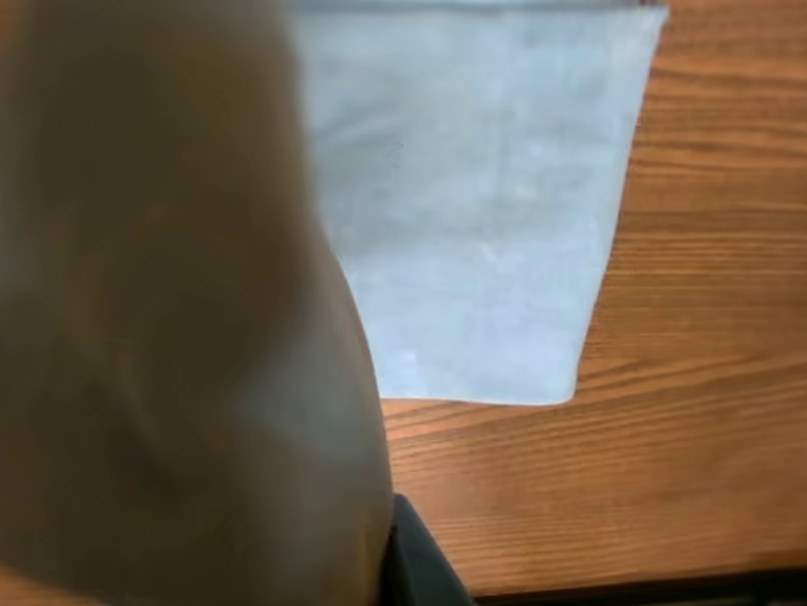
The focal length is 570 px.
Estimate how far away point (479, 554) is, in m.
0.401
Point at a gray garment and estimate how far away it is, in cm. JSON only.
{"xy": [472, 95], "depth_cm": 23.8}
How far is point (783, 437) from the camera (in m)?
0.378
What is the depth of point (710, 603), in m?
0.436
